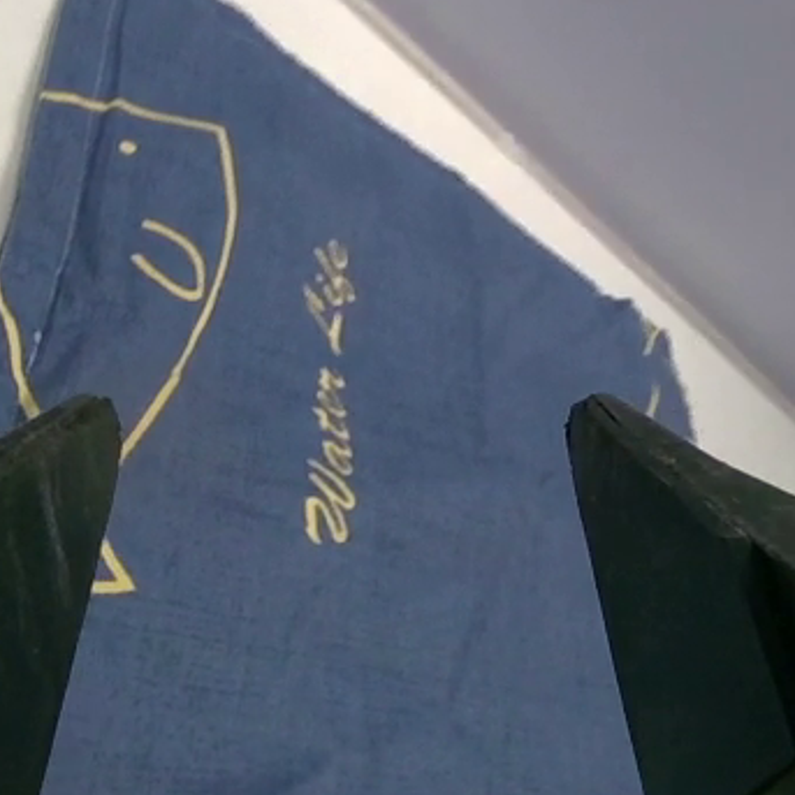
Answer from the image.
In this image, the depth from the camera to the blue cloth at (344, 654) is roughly 13.4 inches.
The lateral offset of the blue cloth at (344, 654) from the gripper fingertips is 0.3 inches to the left.
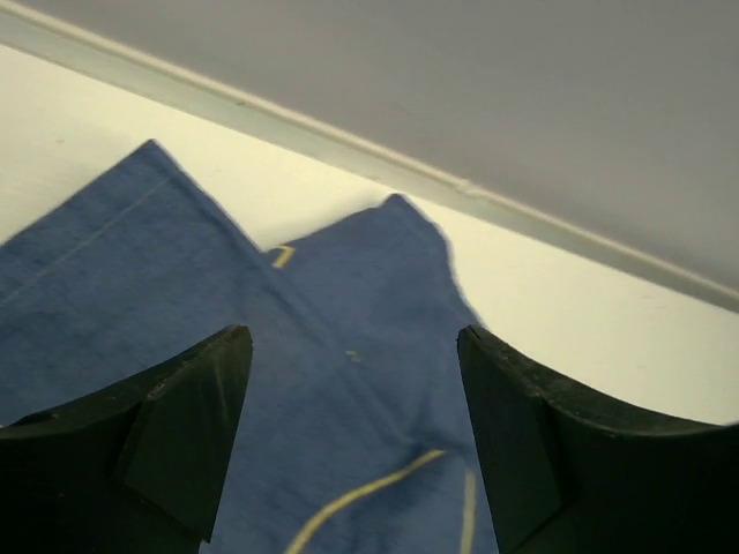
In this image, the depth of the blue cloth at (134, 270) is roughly 9.7 inches.
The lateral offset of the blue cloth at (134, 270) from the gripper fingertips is 4.9 inches to the left.
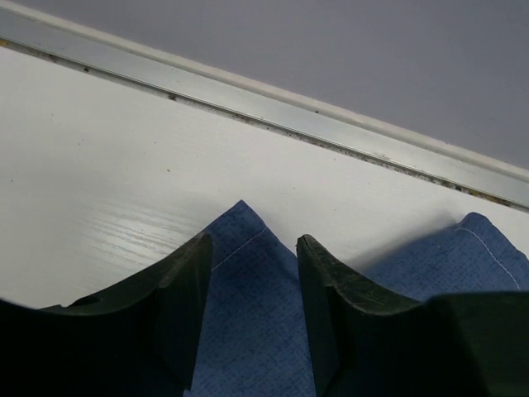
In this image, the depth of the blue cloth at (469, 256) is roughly 8.1 inches.
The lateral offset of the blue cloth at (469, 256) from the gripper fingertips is 5.4 inches to the right.
